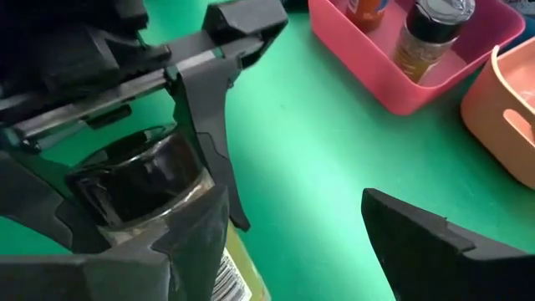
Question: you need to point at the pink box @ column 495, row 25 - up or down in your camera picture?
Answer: up

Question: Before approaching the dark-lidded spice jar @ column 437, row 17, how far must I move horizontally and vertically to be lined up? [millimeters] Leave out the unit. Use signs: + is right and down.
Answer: [+133, -83]

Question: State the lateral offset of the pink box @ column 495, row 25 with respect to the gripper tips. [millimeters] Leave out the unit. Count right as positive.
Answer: +220

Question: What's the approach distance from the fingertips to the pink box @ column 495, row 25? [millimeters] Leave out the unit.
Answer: 212

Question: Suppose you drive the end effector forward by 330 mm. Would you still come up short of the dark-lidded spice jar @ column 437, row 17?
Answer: no

